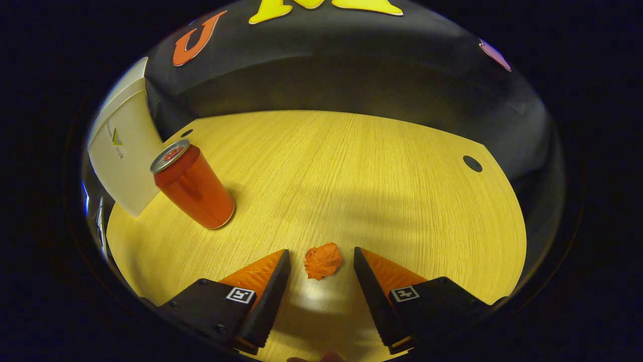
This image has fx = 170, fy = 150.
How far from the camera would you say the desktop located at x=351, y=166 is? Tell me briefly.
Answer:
9.0 inches from the camera.
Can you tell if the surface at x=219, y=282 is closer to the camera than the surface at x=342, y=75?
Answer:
yep
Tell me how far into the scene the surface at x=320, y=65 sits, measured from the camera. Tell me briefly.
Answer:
It's about 9.8 inches away.
